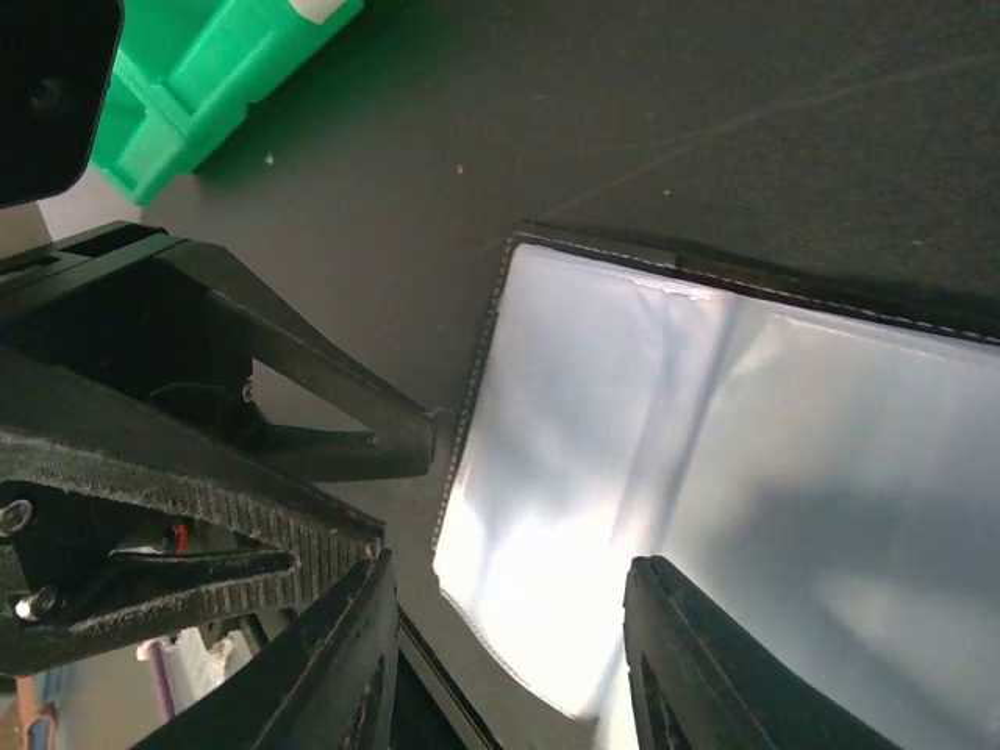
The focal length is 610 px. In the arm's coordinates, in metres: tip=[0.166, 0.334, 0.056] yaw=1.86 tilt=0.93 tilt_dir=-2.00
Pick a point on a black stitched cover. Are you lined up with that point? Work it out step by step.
Black stitched cover: at (708, 458)
Going straight down, the gripper lands at: (677, 550)
Offset right in the image ≈ 0.008 m
Offset up in the image ≈ 0.020 m
Image right, in the arm's axes = (cos(yaw), sin(yaw)) = (cos(1.86), sin(1.86)) = (-0.285, 0.958)
Image up, in the arm's axes = (-sin(yaw), cos(yaw)) = (-0.958, -0.285)
Move = offset right × image right + offset up × image up = 0.008 × (-0.285, 0.958) + 0.020 × (-0.958, -0.285) = (-0.021, 0.002) m
New position = tip + move = (0.166, 0.334) + (-0.021, 0.002) = (0.145, 0.336) m
Distance to move = √((-0.021)² + 0.002²) = 0.021 m
Lined up (within 0.02 m)? 0.021 ≥ 0.02, so no
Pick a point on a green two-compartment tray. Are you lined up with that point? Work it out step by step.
Green two-compartment tray: at (219, 61)
Going straight down, the gripper lands at: (677, 550)
Offset right in the image ≈ -0.175 m
Offset up in the image ≈ 0.177 m
Image right, in the arm's axes = (cos(yaw), sin(yaw)) = (cos(1.86), sin(1.86)) = (-0.285, 0.958)
Image up, in the arm's axes = (-sin(yaw), cos(yaw)) = (-0.958, -0.285)
Move = offset right × image right + offset up × image up = -0.175 × (-0.285, 0.958) + 0.177 × (-0.958, -0.285) = (-0.120, -0.218) m
New position = tip + move = (0.166, 0.334) + (-0.120, -0.218) = (0.046, 0.116) m
Distance to move = √((-0.120)² + (-0.218)²) = 0.249 m
Lined up (within 0.02 m)? 0.249 ≥ 0.02, so no
